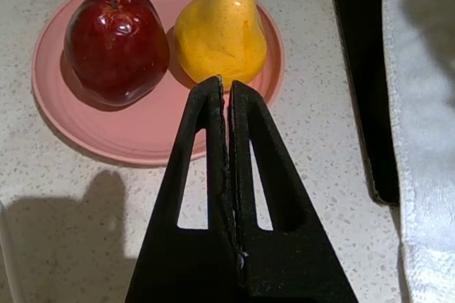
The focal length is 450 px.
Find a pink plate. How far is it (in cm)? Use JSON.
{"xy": [128, 134], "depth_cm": 30.3}
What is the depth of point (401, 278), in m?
0.264
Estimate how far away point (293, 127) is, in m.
0.319
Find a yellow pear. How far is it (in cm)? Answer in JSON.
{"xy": [219, 32], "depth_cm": 27.9}
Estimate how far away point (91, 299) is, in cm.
25.1
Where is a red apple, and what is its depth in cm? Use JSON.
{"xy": [115, 36], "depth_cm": 26.1}
